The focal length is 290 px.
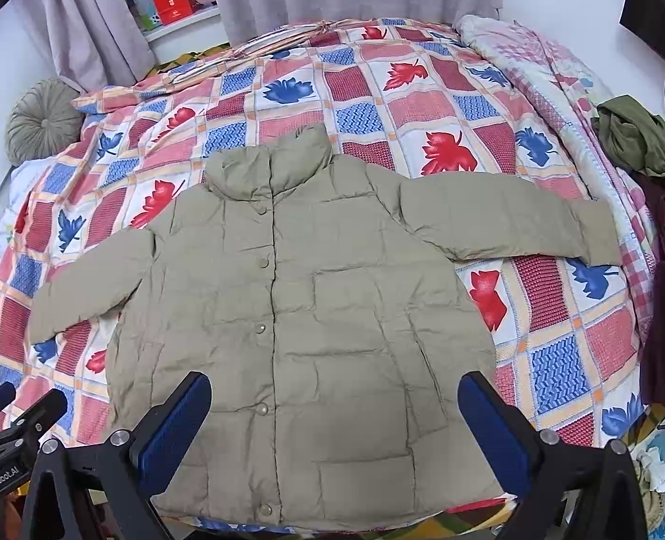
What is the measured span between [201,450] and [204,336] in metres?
0.151

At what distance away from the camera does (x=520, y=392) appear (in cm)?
30.3

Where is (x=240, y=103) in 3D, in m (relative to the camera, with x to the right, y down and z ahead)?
(-0.212, -0.393, 0.582)

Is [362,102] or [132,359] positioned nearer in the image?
[132,359]

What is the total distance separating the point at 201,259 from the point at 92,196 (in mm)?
454

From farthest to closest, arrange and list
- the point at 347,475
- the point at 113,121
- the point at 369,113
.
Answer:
the point at 113,121 > the point at 369,113 > the point at 347,475

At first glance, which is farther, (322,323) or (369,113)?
(369,113)

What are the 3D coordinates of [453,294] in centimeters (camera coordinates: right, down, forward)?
(15.7, 2.9, 35.9)

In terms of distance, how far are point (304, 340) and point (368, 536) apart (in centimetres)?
28.4

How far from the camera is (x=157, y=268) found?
428 millimetres

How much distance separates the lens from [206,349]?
34.4cm

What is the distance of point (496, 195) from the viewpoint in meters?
0.404

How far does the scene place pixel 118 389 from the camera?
0.332 m

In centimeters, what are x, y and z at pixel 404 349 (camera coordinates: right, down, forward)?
(8.6, 9.4, 33.5)

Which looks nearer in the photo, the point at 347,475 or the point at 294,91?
the point at 347,475

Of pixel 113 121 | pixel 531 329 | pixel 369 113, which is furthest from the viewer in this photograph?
pixel 113 121

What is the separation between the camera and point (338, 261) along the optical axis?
405 millimetres

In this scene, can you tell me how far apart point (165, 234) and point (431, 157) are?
1.633 feet

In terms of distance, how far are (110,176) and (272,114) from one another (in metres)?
0.440

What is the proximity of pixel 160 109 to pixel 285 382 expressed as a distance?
808 mm

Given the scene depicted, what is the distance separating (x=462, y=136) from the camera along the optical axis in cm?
49.6

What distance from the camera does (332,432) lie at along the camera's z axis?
0.285 meters

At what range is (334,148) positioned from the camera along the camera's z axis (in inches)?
20.93
